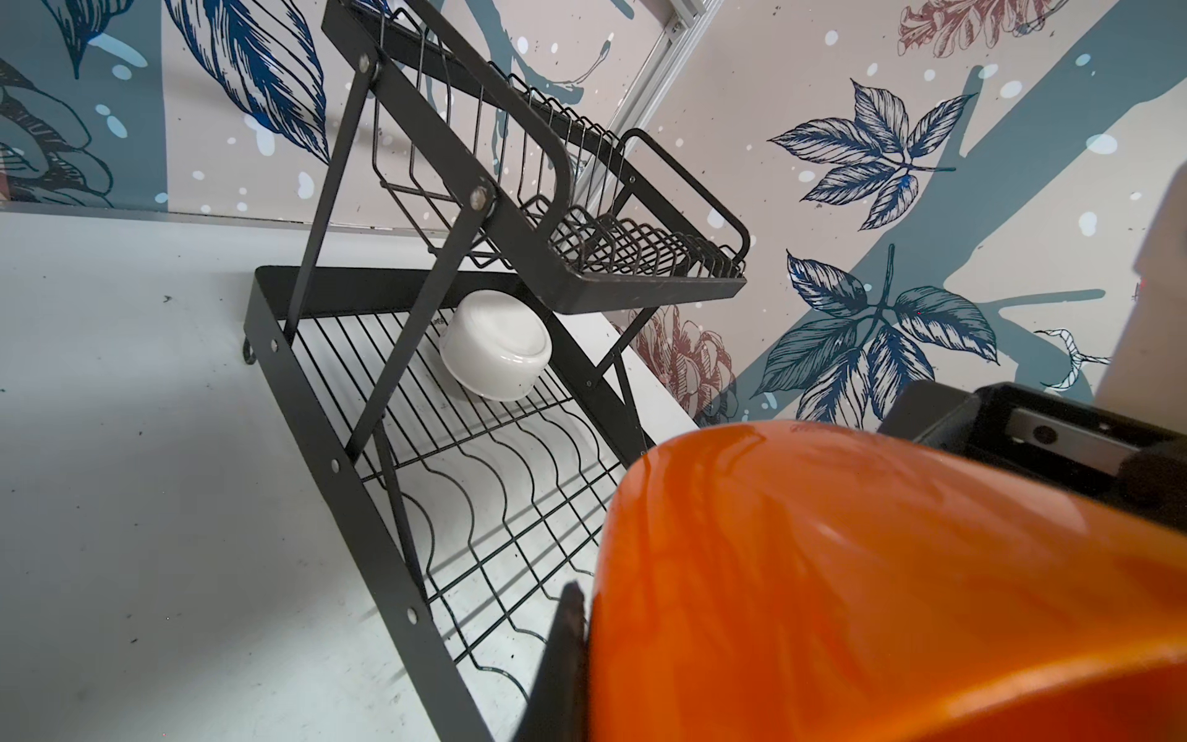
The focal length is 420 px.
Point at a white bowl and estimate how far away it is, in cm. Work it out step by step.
Location: (496, 350)
Opposite edges: (448, 323), (543, 370)
Span in pixels = √((543 − 448)² + (370 − 323)²) = 106 px
Physical span ≈ 9.9 cm
Distance from the camera = focal length × physical span / span in pixels = 420 × 9.9 / 106 = 39.2 cm
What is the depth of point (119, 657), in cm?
19.7
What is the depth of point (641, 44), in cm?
64.0
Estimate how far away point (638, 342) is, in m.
0.800
